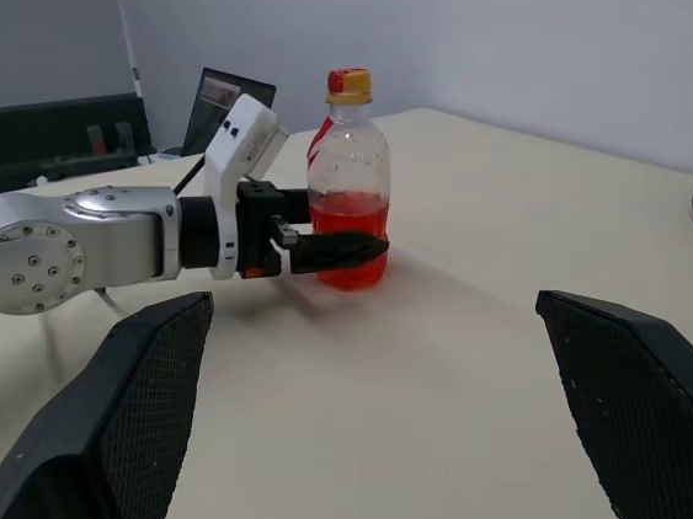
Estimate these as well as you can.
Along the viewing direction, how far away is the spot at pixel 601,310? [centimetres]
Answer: 8.4cm
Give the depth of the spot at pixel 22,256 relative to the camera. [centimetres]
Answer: 24.3cm
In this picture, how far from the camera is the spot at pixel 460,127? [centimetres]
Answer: 81.3cm
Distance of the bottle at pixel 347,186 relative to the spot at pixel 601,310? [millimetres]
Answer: 254mm
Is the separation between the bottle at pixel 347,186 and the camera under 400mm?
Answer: yes
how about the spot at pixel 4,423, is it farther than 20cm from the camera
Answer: yes
